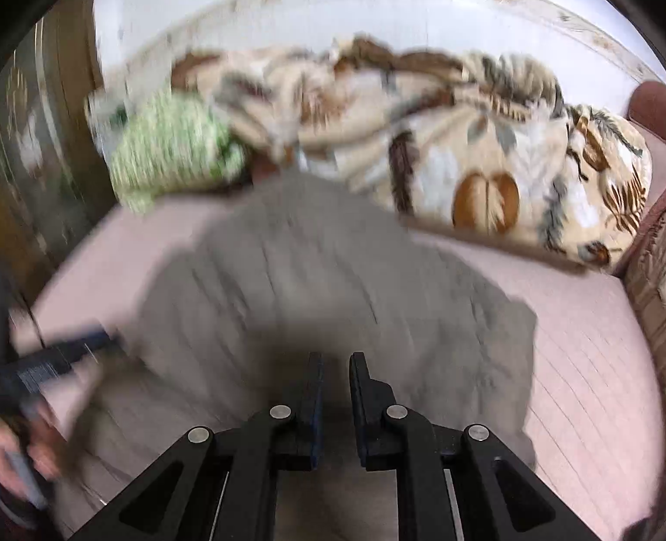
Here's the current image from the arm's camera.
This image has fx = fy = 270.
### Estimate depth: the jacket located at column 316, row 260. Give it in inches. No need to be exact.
Looks like 10 inches.

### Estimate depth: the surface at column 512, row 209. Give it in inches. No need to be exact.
Looks like 13 inches.

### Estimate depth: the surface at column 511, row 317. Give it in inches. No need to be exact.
Looks like 9 inches.

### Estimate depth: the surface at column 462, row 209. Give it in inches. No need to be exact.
Looks like 15 inches.

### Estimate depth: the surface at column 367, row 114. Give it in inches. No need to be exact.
Looks like 15 inches.

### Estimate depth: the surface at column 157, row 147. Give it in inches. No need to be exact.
Looks like 17 inches.

